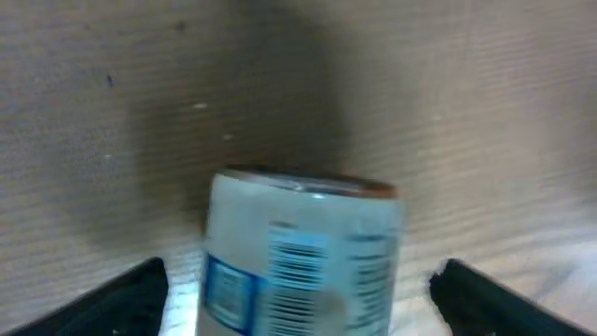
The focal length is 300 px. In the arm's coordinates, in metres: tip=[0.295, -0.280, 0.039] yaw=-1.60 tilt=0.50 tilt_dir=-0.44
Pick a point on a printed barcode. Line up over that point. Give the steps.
Printed barcode: at (298, 261)
Going straight down, the gripper lands at: (298, 275)
Offset right in the picture ≈ -0.004 m
Offset up in the picture ≈ 0.010 m
Picture right, in the arm's axes = (cos(yaw), sin(yaw)) = (cos(-1.60), sin(-1.60)) = (-0.029, -1.000)
Picture up, in the arm's axes = (-sin(yaw), cos(yaw)) = (1.000, -0.029)
Move = offset right × picture right + offset up × picture up = -0.004 × (-0.029, -1.000) + 0.010 × (1.000, -0.029) = (0.010, 0.004) m
Target = tip + move = (0.295, -0.280) + (0.010, 0.004) = (0.305, -0.276) m
Distance to move = √(0.010² + 0.004²) = 0.011 m
Lined up before the move (within 0.02 m)? 0.011 < 0.02, so yes
